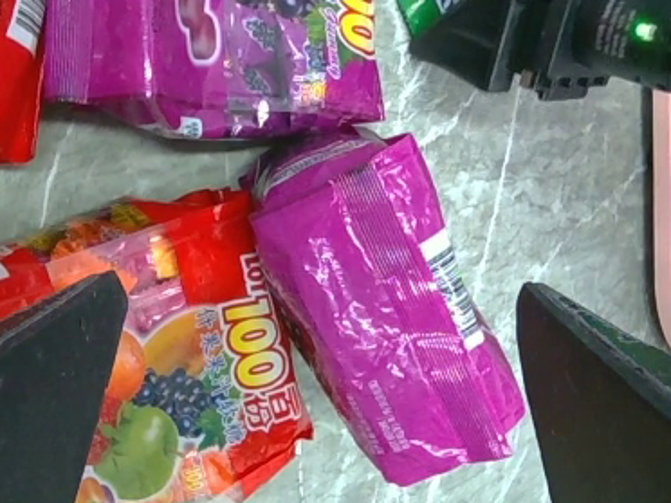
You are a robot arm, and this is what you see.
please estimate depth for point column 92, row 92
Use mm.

About 262 mm.

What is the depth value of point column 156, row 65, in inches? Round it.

About 10 in.

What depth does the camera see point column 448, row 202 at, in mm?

About 466 mm.

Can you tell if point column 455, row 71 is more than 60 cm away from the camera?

No.

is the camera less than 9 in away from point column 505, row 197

No.

